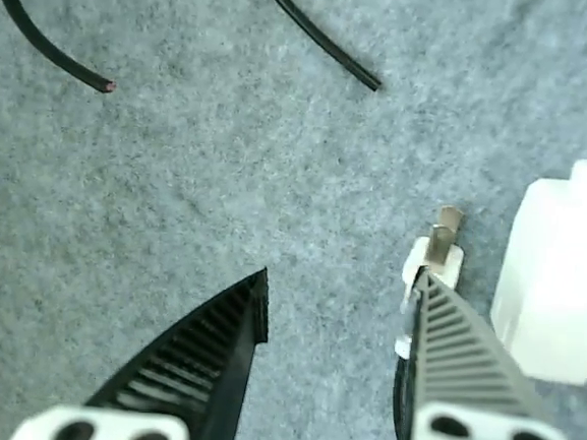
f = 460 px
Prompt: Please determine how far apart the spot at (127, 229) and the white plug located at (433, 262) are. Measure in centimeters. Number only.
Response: 11.6

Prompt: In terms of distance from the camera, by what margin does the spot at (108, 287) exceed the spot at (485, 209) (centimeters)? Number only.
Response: 6.0

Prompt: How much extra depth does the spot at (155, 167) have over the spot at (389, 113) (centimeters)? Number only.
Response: 3.3

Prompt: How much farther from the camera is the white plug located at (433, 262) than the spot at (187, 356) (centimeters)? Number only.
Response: 4.2

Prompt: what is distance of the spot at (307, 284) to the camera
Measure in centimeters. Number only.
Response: 16.4

